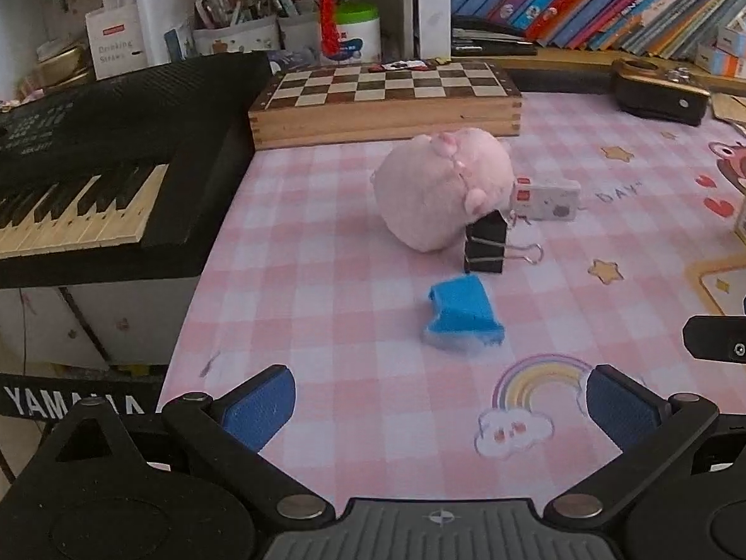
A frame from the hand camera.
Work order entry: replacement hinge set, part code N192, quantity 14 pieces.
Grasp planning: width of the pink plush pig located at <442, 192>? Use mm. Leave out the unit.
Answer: 70
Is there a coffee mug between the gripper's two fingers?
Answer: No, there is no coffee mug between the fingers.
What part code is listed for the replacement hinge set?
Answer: The part code listed is N192.
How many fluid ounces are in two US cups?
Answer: 16 fluid ounces
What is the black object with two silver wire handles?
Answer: It is a binder clip.
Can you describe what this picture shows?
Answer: A gripper reaches over a table with a pink and white checked cover, holding a pink plush toy, a binder clip, a blue item and a wooden chessboard box, with a black piano keyboard to the left.
